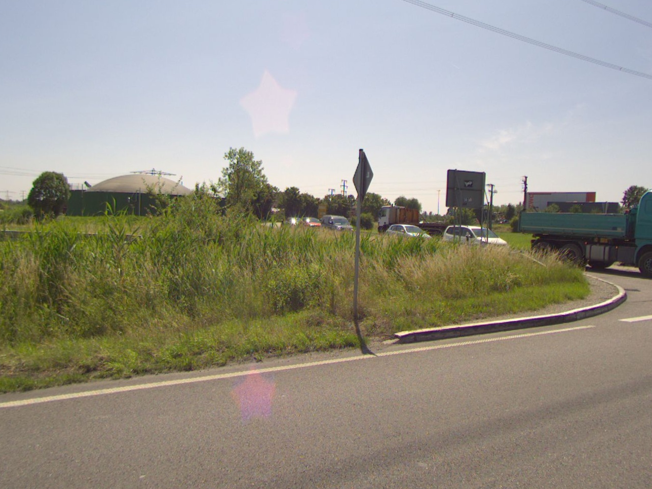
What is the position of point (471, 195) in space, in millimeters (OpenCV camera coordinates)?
(6606, -2141, 23583)

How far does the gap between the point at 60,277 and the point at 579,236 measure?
22.3 m

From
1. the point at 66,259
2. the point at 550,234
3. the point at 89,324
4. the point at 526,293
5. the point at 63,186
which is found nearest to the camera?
the point at 89,324

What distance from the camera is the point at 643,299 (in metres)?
13.3

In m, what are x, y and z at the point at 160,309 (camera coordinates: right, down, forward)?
(-2.69, 1.01, 7.90)

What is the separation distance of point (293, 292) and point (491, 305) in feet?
12.2

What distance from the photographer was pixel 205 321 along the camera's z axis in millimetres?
7807

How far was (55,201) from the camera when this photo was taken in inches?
2782

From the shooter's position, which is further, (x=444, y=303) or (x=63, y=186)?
(x=63, y=186)

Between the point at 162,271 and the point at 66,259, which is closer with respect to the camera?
the point at 66,259

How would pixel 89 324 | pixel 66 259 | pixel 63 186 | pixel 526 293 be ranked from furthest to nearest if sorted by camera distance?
pixel 63 186, pixel 526 293, pixel 66 259, pixel 89 324

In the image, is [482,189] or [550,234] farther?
[550,234]

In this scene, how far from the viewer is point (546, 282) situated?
1360cm

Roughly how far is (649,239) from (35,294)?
71.5ft

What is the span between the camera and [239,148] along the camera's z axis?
69002 mm

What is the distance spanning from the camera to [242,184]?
70.6 meters

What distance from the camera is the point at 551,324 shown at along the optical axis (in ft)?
30.2

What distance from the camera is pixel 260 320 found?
25.1 feet

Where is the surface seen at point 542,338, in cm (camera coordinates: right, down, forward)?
(326, 137, 791)

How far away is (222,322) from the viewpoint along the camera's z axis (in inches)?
301

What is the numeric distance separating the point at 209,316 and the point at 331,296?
2.90 metres

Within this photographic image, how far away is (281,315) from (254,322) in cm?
51

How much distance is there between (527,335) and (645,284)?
36.8 ft
